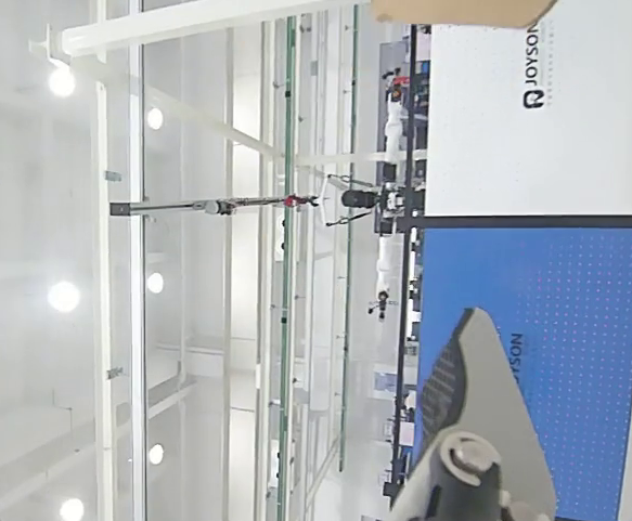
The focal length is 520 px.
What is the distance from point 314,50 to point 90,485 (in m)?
6.24

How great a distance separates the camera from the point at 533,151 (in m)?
2.59

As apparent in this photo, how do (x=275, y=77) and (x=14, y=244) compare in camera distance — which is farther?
(x=275, y=77)

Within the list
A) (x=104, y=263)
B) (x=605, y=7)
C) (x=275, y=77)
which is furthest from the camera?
(x=275, y=77)

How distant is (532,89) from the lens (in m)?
2.58

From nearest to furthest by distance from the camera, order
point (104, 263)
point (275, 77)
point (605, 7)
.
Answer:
point (605, 7), point (104, 263), point (275, 77)

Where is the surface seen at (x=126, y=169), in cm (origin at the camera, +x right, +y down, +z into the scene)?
(-188.7, -93.9, 505.3)

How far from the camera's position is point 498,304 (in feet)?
8.60

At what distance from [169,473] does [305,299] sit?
2.97 m

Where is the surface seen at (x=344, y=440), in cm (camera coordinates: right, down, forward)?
(39.1, 248.1, 735.7)

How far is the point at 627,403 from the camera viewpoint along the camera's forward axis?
255.2cm

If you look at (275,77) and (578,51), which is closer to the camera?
(578,51)

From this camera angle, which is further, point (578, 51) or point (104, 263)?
point (104, 263)

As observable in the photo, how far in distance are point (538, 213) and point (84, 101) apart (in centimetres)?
488.5

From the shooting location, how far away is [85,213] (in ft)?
18.48

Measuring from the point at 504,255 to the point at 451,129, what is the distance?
0.62 meters

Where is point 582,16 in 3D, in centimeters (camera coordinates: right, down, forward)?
(111.8, -103.9, 254.2)

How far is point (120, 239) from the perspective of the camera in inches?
202.00

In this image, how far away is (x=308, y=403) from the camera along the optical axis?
7.28 m

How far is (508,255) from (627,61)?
92.6 centimetres

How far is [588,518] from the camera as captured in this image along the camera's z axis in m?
2.59

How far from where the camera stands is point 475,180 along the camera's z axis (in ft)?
8.62

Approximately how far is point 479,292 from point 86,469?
201.18 inches
